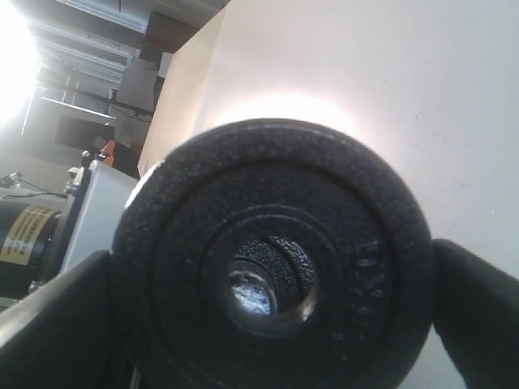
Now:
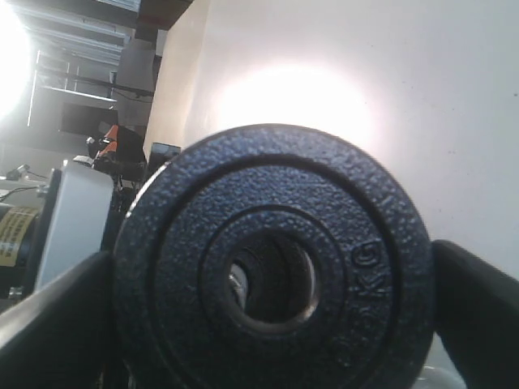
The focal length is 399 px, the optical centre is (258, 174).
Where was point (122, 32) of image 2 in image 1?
[126, 51]
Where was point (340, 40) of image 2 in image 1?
[352, 74]
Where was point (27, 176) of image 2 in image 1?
[18, 184]
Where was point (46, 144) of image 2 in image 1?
[39, 155]
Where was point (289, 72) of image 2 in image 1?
[299, 100]
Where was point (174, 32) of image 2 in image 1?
[180, 54]
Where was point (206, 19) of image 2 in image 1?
[215, 45]
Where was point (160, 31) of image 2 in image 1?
[164, 53]
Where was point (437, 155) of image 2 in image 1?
[446, 185]
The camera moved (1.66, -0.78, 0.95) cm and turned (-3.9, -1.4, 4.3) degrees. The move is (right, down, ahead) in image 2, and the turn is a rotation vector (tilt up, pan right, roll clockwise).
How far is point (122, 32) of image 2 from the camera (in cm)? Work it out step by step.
Same point in image 1: (126, 51)
Lens distortion: small
Corrected for the turn = (126, 51) rotated by (3.9, 1.4, -4.3) degrees = (124, 32)
Disparity in x = 124 - 122 = 2 px, too small to triangulate
Estimated depth ≈ 376.2 cm
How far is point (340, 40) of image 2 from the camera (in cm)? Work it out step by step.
Same point in image 1: (352, 74)
Lens distortion: small
Corrected for the turn = (352, 74) rotated by (3.9, 1.4, -4.3) degrees = (355, 37)
Disparity in x = 355 - 340 = 15 px
Pixels from centre = 355 - 258 = 97 px
Depth = (focal length * move right - pixels from centre * move ahead) / disparity = (399 * 1.66 - 97 * 0.95) / 15 = (662.34 - 92.15) / 15 = 570.19 / 15 = 38.0 cm
